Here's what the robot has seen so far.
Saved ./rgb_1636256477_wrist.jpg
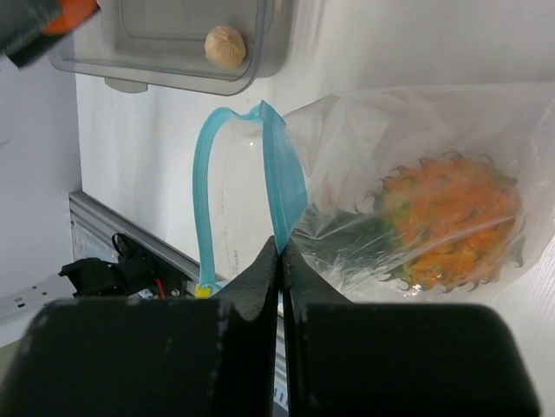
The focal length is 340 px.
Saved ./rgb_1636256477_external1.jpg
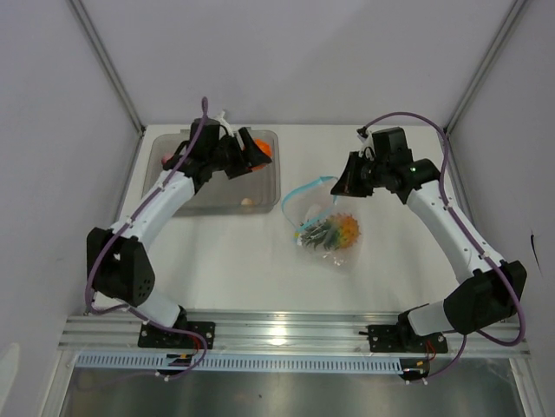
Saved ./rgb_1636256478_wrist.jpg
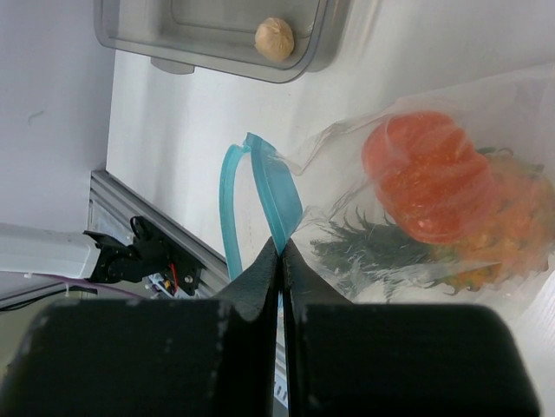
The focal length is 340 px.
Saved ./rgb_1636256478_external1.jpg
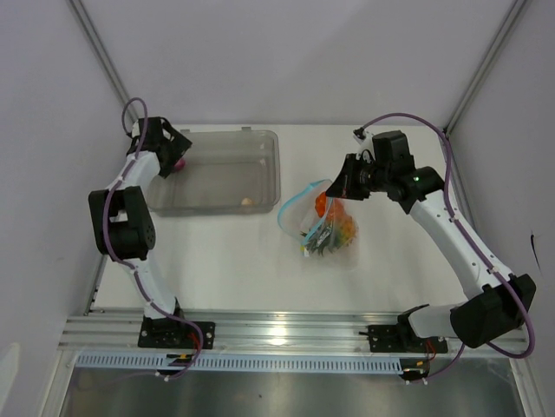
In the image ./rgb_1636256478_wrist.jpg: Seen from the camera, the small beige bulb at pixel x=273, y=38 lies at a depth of 39 cm.
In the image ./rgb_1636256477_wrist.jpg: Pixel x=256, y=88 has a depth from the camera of 42 cm.
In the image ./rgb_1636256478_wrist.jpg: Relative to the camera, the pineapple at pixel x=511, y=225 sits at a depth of 28 cm.
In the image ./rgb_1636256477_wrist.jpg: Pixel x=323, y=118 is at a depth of 38 cm.
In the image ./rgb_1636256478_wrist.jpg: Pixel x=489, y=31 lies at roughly 30 cm from the camera.
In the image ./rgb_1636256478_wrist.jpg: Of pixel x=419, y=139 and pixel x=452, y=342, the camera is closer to pixel x=452, y=342.
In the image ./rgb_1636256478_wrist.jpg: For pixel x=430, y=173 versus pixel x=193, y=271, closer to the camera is pixel x=430, y=173.
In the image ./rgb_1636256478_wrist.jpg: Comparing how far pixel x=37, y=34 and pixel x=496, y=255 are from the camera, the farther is pixel x=37, y=34.
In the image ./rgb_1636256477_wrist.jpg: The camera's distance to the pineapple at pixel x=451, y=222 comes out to 30 cm.
